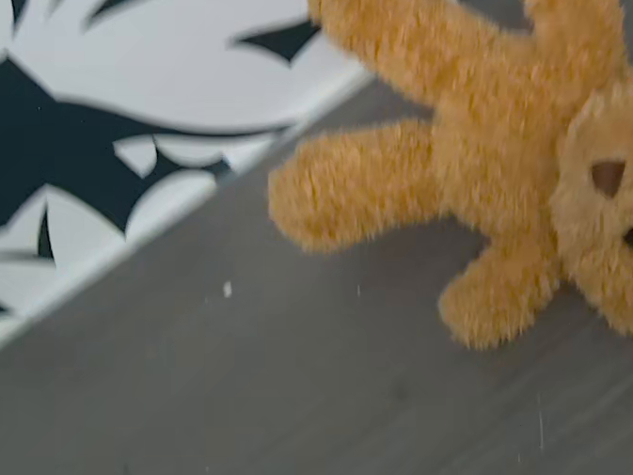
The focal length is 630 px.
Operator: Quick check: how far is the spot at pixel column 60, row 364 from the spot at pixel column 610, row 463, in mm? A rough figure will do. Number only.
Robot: 438
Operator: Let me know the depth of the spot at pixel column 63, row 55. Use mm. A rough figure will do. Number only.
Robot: 519
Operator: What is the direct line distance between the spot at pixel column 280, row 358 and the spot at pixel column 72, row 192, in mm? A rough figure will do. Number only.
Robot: 268
